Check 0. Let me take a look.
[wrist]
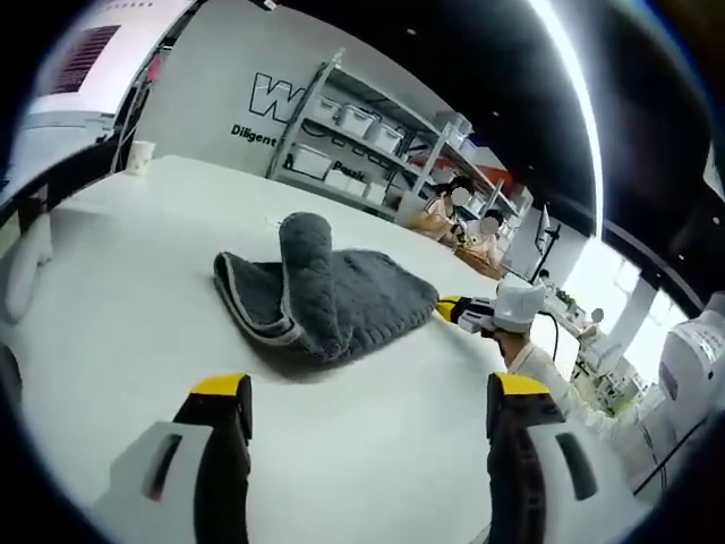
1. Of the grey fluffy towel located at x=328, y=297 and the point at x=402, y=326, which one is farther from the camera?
point at x=402, y=326
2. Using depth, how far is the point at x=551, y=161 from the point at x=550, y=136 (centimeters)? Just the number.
81.9
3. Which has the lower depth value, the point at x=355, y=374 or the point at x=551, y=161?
point at x=355, y=374
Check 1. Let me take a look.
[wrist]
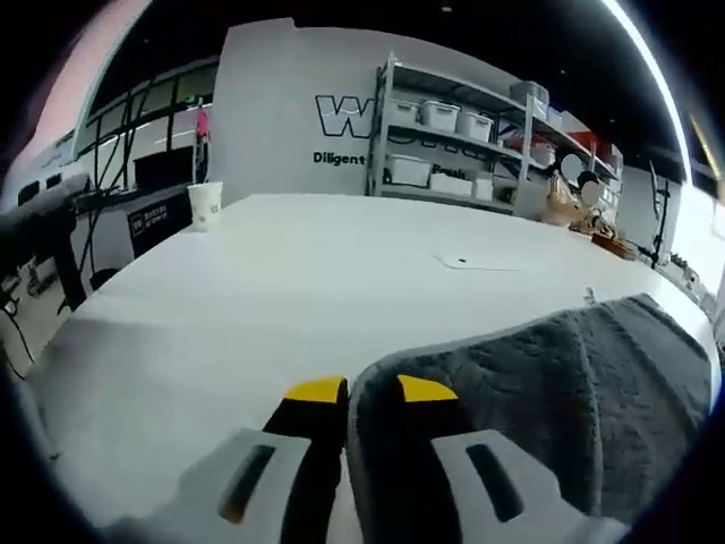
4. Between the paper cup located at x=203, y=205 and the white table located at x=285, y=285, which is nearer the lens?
white table
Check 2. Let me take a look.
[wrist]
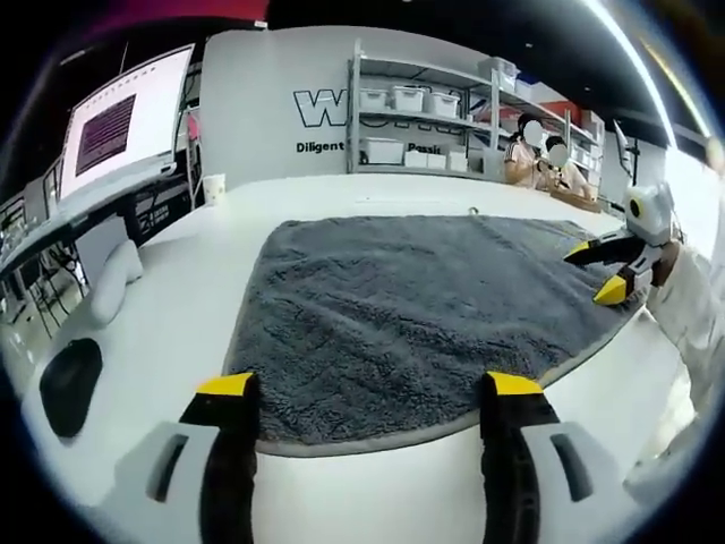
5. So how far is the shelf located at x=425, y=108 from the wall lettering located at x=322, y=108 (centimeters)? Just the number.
110.9
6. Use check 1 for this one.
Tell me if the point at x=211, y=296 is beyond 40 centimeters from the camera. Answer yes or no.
No.
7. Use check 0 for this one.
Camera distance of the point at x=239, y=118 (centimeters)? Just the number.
186.6
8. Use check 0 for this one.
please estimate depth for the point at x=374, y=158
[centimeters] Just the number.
286.7
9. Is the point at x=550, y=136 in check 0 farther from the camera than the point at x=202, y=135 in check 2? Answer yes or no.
Yes.
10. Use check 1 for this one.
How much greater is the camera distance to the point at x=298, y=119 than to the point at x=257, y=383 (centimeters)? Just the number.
189.1
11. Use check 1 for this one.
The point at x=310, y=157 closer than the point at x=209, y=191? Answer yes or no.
No.
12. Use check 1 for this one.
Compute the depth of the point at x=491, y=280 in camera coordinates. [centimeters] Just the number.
26.5
